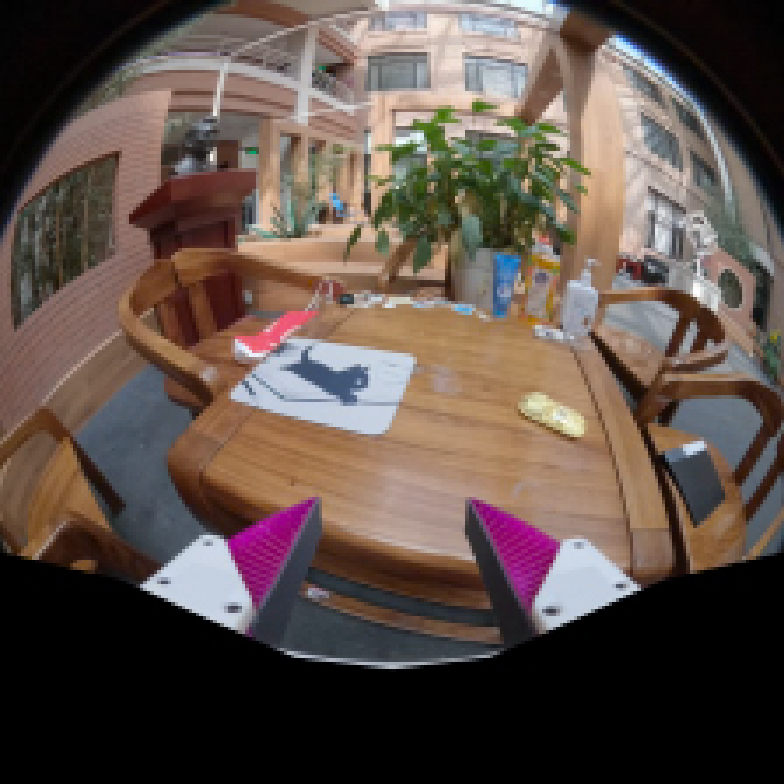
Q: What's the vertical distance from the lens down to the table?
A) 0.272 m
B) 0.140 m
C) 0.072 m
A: A
